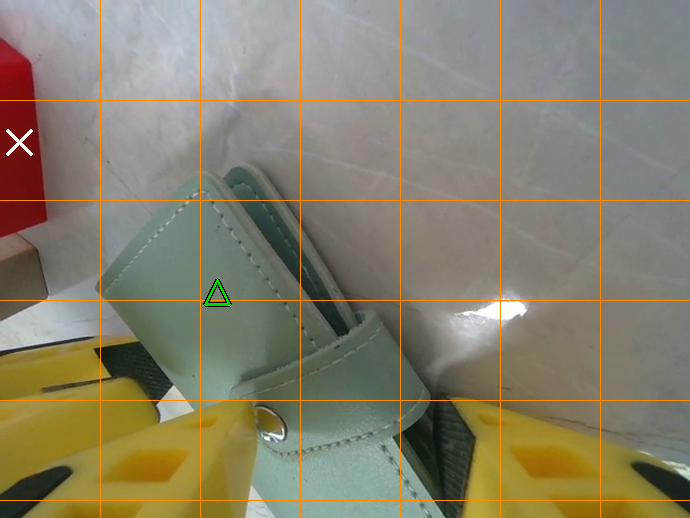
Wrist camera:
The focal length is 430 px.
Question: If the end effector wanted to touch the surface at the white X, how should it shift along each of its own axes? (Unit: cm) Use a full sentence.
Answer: For the jaws to reach the surface at the white X, they need to travel 10.3 cm left, 4.8 cm up and 6.7 cm forward.

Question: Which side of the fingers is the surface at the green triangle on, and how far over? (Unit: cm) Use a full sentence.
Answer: Compared with the fingertips, the surface at the green triangle sits off to the side by 2.9 cm left.

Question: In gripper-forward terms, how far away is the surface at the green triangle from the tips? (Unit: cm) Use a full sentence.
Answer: For the fingertips to be even with the surface at the green triangle, the arm must advance 1.4 cm.

